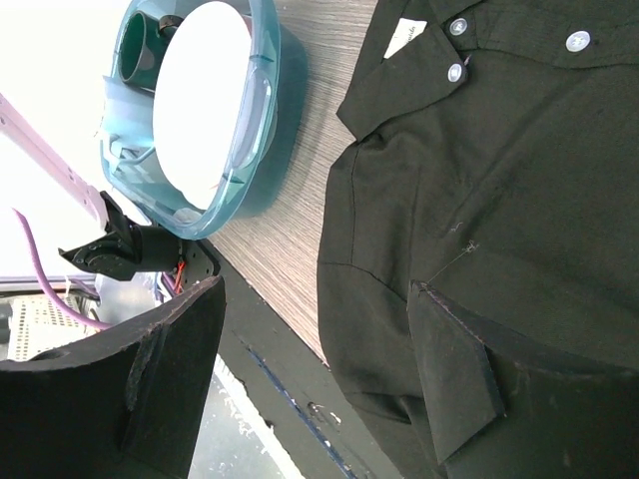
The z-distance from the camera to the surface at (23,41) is 0.557 m.
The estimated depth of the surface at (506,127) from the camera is 0.248 m.
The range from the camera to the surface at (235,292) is 0.458 m.
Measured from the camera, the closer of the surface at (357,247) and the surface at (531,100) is the surface at (531,100).
